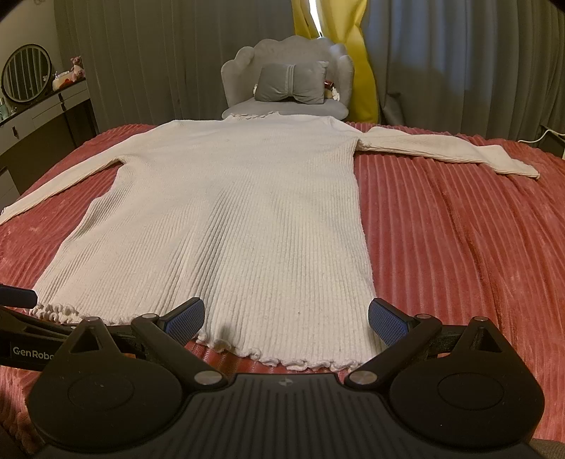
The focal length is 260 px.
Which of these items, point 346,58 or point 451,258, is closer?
point 451,258

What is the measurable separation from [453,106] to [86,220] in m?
1.37

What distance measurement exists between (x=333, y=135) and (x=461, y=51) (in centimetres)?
99.8

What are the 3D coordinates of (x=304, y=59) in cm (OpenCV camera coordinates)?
(7.6, -72.7, 89.1)

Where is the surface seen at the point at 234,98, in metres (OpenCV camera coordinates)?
(-0.207, -0.558, 0.928)

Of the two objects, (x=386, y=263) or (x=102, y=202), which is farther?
(x=102, y=202)

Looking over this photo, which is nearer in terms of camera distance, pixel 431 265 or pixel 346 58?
pixel 431 265

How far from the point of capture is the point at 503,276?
19.5 centimetres

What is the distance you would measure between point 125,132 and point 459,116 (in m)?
1.37

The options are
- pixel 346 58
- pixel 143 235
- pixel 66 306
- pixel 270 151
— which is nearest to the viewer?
pixel 66 306

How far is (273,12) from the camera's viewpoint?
85.8 cm

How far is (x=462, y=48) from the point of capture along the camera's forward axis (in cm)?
72.9

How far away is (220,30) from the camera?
92.4 centimetres

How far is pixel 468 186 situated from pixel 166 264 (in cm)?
40.8

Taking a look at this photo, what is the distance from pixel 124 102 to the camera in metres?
1.20

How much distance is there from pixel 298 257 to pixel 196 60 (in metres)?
1.29

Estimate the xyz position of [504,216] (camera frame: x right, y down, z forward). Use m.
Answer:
(0.290, -0.029, 0.259)

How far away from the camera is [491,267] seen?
0.20m

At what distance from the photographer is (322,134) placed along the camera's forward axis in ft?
1.43

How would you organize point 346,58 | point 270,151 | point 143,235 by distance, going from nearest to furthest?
point 143,235
point 270,151
point 346,58

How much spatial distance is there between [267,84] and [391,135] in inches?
25.90

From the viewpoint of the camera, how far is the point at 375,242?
10.02 inches

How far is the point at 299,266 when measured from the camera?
0.23 metres
